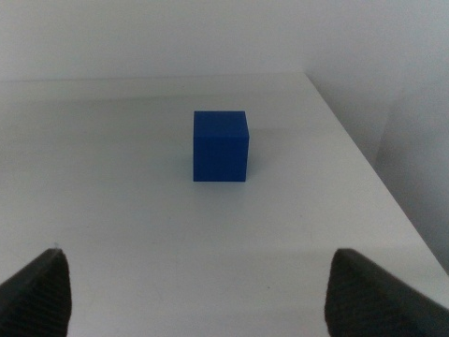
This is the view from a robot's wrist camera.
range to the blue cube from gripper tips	25.8 centimeters.
